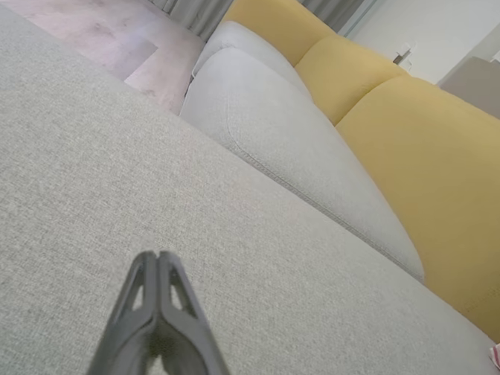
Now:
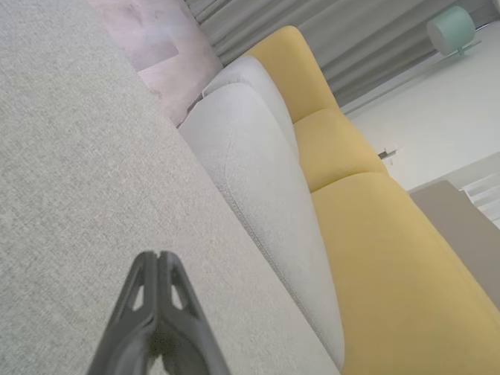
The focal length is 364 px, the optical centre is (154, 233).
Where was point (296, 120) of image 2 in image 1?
[296, 62]
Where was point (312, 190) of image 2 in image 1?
[335, 121]
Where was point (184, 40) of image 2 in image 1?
[159, 34]
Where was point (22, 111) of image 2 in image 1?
[2, 125]
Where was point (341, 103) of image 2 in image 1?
[336, 28]
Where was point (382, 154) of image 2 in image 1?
[397, 59]
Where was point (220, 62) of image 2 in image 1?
[201, 40]
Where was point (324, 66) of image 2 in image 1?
[304, 1]
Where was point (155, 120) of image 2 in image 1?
[132, 101]
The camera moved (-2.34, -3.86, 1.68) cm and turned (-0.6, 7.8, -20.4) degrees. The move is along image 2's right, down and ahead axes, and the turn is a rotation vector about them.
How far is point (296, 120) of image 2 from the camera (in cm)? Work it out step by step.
In image 1: (296, 62)
Lens distortion: small
With the camera's turn undone = (296, 62) rotated by (0.6, -7.8, 20.4) degrees = (291, 115)
Parallax in x = 291 - 296 = -5 px, too small to triangulate
Depth by eye: about 259.6 cm
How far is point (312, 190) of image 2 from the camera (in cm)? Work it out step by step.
In image 1: (335, 121)
Lens distortion: small
With the camera's turn undone = (335, 121) rotated by (0.6, -7.8, 20.4) degrees = (304, 182)
Parallax in x = 304 - 312 = -8 px, too small to triangulate
Depth by eye: about 169.2 cm
